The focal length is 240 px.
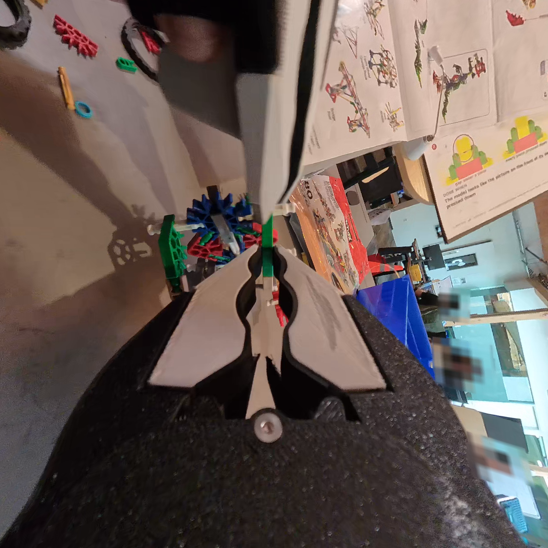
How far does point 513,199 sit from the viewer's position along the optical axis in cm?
29.5

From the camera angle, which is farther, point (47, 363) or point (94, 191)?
point (94, 191)

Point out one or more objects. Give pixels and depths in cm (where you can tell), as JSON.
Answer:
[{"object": "yellow rod", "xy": [66, 87], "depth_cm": 14.4}, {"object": "red connector", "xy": [75, 40], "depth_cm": 15.5}, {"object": "blue ring", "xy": [83, 109]}]

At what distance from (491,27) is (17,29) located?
0.414 meters

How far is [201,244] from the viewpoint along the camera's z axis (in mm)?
148

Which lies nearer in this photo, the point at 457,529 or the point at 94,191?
the point at 457,529

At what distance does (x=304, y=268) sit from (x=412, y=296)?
47.9 centimetres

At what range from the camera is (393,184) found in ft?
7.939

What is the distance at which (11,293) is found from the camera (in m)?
0.111

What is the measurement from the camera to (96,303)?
0.137m

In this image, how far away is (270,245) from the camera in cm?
13.5

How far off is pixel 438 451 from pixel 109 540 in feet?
0.205

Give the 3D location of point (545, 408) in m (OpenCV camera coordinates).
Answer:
(5.616, 2.787, 5.112)

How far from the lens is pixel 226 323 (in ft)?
0.268

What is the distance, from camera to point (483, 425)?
194.0 centimetres

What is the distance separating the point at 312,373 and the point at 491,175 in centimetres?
35.7

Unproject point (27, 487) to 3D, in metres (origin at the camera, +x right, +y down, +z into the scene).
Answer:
(-0.106, 0.092, 0.102)

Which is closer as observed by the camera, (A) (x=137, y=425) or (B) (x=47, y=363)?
(A) (x=137, y=425)
